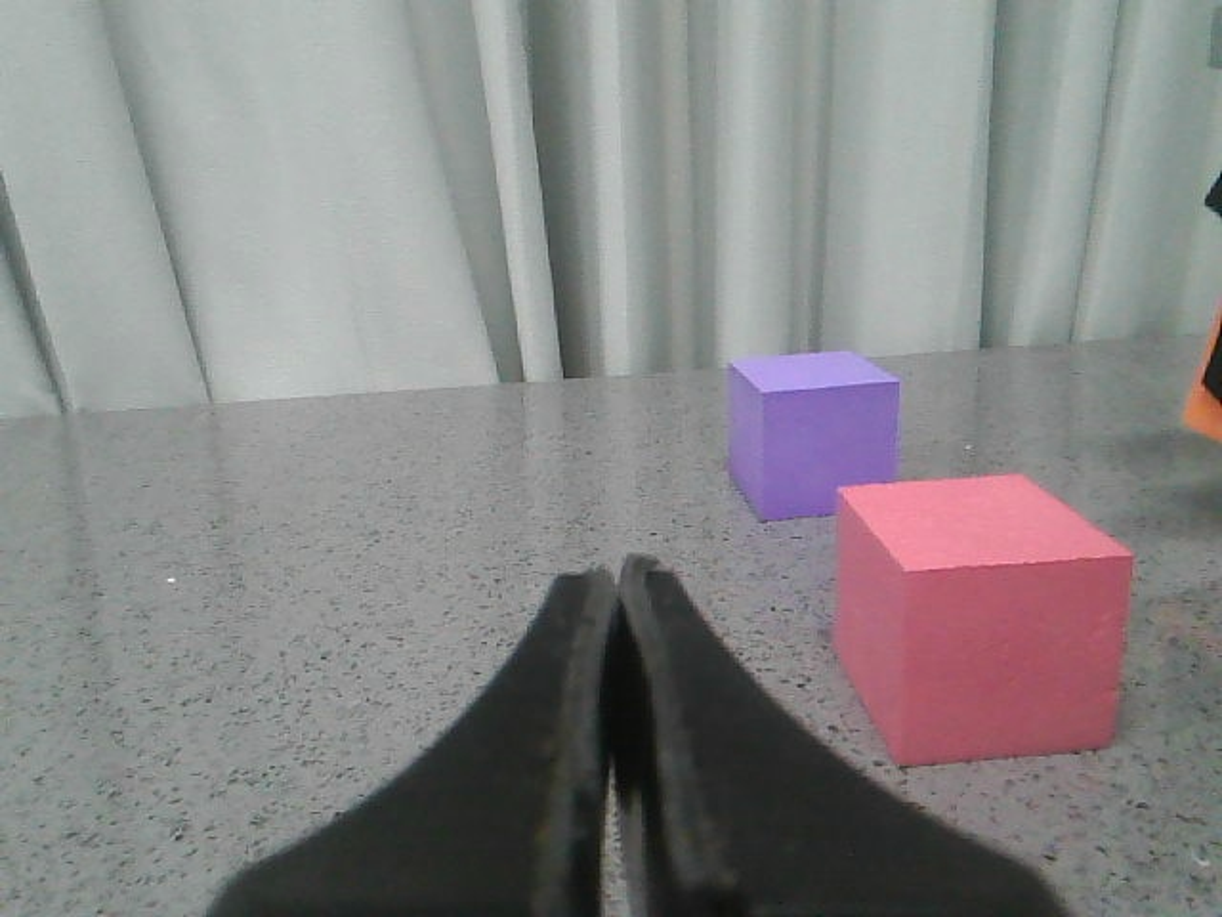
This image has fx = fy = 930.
Question: To pick up the pinkish-red cube at (982,602), how wide is it across?
Answer: I'd estimate 8.1 cm.

Question: Depth of the pinkish-red cube at (982,602) from the viewer?
Answer: 24.0 cm from the camera.

